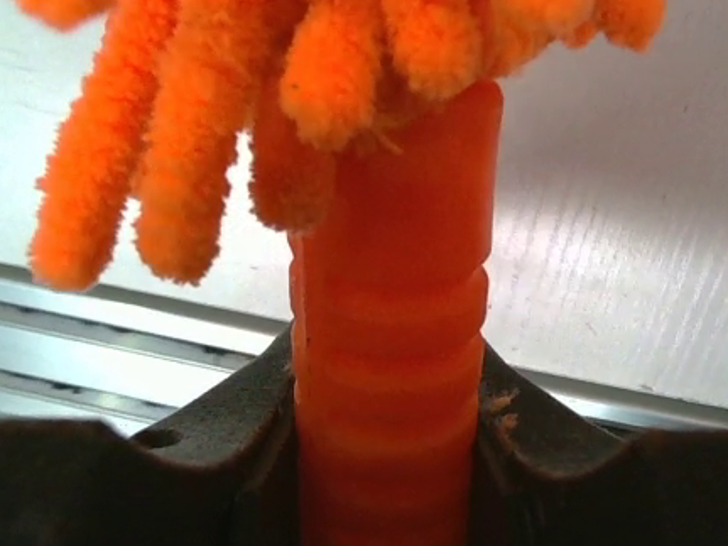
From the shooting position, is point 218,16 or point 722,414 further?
point 722,414

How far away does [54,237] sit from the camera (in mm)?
61

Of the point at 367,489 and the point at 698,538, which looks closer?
the point at 698,538

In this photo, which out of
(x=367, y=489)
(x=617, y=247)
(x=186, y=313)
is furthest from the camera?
(x=186, y=313)

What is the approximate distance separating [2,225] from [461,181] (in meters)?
0.21

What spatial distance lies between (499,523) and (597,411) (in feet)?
0.57

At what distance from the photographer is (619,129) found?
0.621 feet

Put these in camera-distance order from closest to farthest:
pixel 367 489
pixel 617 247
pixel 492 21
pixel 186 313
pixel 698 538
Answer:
1. pixel 698 538
2. pixel 492 21
3. pixel 367 489
4. pixel 617 247
5. pixel 186 313

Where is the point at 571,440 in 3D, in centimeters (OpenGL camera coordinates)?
(2.4, -2.0, -7.8)

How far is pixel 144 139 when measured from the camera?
0.07 meters

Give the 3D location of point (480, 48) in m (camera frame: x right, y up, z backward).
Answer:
(0.011, 0.021, -0.061)

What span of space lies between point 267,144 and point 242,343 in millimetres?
180

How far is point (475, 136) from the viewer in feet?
0.24

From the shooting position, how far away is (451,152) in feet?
0.23

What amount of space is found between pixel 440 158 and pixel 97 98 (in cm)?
3.5

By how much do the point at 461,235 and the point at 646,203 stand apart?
0.464ft

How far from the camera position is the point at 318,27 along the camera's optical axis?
0.196 ft

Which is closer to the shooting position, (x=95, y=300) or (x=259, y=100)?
(x=259, y=100)

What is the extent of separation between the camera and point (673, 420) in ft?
0.73

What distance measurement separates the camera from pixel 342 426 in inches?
3.27

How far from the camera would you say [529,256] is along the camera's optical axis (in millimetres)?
209

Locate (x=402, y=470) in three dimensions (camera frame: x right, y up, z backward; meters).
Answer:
(0.005, -0.024, -0.084)

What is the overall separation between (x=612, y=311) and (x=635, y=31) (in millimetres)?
146
